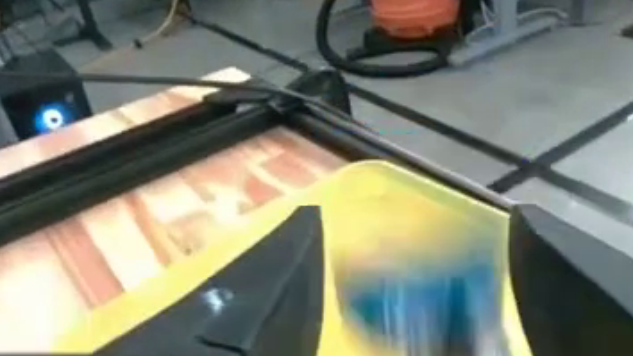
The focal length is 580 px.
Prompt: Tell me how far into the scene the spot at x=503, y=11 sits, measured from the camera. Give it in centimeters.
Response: The depth is 268.8 centimeters.

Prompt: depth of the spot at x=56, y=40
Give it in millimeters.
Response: Close to 3891 millimeters.

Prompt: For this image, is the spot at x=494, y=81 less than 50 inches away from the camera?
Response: no

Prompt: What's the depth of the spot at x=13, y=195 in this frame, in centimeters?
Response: I'd say 47.6 centimeters.

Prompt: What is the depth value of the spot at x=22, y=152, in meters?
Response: Maybe 0.577 meters.

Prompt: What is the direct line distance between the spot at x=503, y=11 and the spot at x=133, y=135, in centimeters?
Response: About 252.8 centimeters apart.

